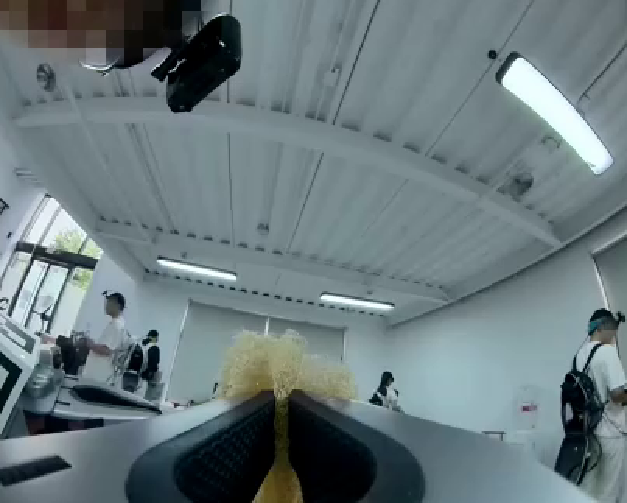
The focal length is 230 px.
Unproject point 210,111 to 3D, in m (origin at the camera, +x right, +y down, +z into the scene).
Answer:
(-0.629, -0.903, 1.307)

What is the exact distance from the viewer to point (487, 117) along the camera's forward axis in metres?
1.304

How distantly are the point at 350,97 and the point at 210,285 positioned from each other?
13.644 feet

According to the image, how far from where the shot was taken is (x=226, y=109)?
134.5 centimetres

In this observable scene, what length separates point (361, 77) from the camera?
1235mm

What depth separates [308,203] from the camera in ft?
7.359

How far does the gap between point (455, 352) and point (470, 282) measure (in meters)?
1.096

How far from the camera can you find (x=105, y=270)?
3.870 meters

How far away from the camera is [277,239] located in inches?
111.37

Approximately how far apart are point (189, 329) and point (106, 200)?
108.97 inches

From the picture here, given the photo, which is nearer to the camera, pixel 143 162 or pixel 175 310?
pixel 143 162

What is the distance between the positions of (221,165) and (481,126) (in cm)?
201.5

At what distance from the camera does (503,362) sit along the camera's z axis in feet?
7.814

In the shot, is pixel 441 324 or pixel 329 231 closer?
pixel 329 231

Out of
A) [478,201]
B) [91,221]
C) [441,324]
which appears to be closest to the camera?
[478,201]

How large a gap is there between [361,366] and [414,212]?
3.527m

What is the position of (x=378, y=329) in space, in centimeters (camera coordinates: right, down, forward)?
(144.4, 167.4, 489.2)

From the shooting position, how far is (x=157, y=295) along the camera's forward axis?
4023 millimetres

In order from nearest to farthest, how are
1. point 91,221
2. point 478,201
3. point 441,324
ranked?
point 478,201
point 91,221
point 441,324

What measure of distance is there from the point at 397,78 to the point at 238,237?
7.721 feet

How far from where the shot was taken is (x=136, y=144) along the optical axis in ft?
5.336

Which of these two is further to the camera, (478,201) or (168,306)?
(168,306)

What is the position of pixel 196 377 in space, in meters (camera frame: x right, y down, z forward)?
(-2.122, 2.301, 3.627)
